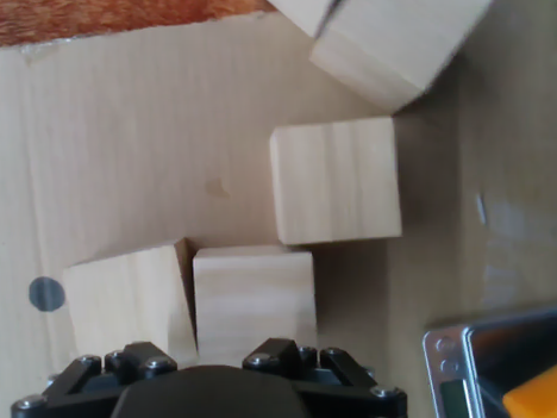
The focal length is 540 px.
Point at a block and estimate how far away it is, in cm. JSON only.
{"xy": [254, 280], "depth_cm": 27.3}
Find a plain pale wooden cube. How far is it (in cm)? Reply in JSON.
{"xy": [332, 157], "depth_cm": 27.1}
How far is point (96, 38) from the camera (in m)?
0.338
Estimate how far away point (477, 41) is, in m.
0.331
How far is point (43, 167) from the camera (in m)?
0.336
